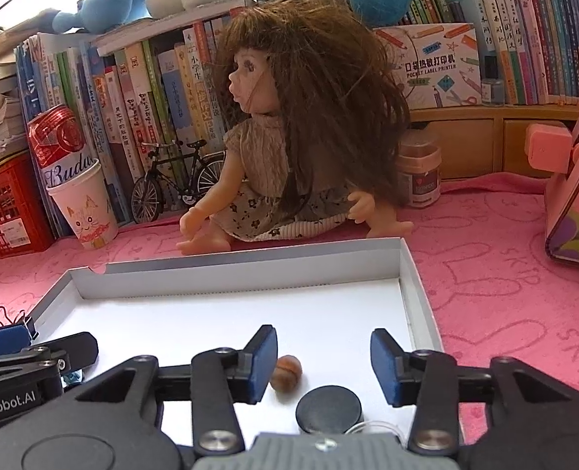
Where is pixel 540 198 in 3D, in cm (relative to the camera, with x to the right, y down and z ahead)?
(26.7, -4.2, 33.1)

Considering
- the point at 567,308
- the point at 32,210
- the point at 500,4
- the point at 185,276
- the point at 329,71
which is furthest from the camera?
the point at 32,210

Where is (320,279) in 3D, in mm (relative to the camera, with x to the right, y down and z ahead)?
(22, 33, 269)

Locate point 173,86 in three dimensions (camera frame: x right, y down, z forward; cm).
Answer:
(-15.0, -18.8, 42.9)

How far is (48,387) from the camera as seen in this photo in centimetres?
12.1

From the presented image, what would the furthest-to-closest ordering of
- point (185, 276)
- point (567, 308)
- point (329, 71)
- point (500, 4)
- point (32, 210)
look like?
point (32, 210) → point (500, 4) → point (185, 276) → point (329, 71) → point (567, 308)

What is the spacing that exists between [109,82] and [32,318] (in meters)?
0.308

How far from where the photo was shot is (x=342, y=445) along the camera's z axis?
5.3 cm

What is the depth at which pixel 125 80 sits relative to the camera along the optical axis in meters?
0.419

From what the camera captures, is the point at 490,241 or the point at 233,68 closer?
the point at 490,241

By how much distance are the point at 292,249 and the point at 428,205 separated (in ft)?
0.554

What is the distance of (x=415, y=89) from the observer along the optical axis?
1.190 ft

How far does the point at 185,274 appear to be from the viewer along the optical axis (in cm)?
28.3

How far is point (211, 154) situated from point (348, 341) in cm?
30.4

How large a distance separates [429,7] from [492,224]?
268 mm

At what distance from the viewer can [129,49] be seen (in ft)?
1.301

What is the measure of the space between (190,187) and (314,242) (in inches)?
7.79

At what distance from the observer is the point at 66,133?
1.190 ft

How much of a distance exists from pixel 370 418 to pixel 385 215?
0.606ft

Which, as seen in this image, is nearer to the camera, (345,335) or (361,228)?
(345,335)

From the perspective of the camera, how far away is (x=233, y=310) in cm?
26.5

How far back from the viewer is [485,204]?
342mm

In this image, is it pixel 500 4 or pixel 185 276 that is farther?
pixel 500 4
